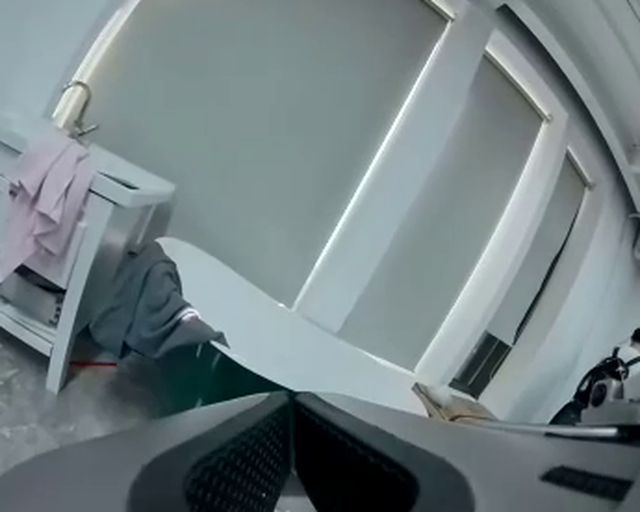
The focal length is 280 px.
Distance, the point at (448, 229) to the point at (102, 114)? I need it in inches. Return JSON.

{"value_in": 77.9}

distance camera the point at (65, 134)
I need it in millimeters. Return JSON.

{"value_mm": 823}

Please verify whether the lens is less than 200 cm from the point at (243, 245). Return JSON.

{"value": true}

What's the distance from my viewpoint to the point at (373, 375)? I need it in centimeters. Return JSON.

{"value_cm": 135.6}

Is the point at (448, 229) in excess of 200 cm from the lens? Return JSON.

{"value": false}

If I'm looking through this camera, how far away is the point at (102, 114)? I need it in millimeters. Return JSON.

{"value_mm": 1023}

